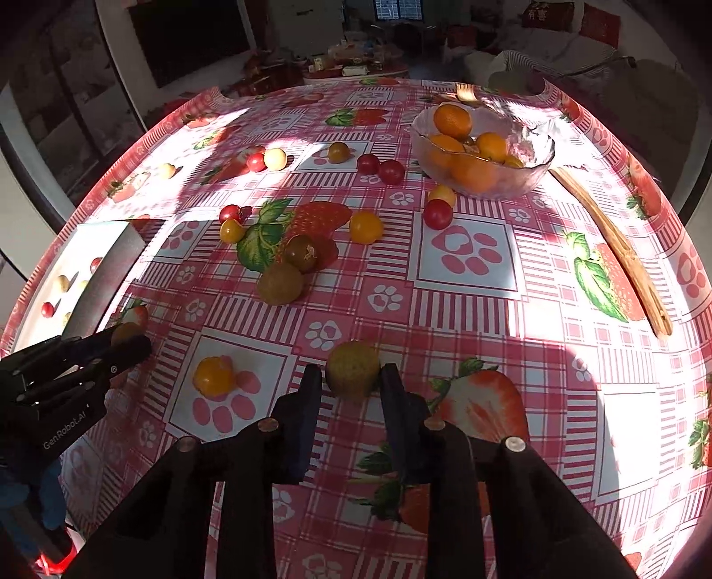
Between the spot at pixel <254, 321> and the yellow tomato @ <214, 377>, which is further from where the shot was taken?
The spot at pixel <254, 321>
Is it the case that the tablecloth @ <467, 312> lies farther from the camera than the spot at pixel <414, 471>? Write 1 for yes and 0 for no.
1
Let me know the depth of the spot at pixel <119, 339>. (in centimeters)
14.3 cm
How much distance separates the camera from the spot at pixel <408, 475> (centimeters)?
6.1 cm
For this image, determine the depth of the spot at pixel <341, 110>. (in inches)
13.2 in
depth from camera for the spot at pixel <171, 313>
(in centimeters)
17.1 cm
